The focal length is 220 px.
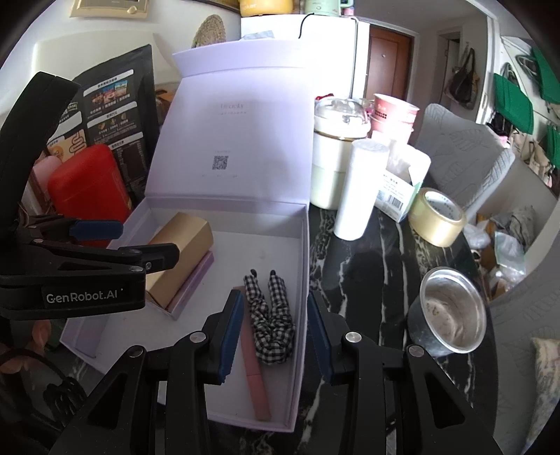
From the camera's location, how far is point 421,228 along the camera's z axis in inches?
11.40

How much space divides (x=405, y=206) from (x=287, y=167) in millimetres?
198

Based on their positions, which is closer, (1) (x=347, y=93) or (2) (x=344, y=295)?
(2) (x=344, y=295)

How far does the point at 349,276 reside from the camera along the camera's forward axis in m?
0.245

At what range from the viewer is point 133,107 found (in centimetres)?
21.2

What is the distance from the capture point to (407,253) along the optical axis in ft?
0.883

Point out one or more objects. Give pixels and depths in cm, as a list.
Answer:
- thin lilac box (192,283): 21.9 cm
- pink case (253,371): 15.8 cm
- checked scrunchie (273,322): 18.2 cm

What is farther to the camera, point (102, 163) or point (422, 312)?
point (102, 163)

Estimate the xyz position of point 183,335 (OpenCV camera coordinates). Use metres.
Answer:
(-0.092, 0.097, 0.188)

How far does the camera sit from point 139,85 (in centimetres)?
19.8

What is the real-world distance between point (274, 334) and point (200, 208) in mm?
181

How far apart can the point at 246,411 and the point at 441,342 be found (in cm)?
18.0

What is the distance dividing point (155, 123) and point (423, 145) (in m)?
0.760

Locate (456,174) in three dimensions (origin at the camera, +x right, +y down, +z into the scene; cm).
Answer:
(46.4, -16.5, 39.0)

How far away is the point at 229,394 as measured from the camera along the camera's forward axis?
0.495ft

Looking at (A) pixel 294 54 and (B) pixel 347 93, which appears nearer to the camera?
(A) pixel 294 54

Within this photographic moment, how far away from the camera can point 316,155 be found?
264 millimetres

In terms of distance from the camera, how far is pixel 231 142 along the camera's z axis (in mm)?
252
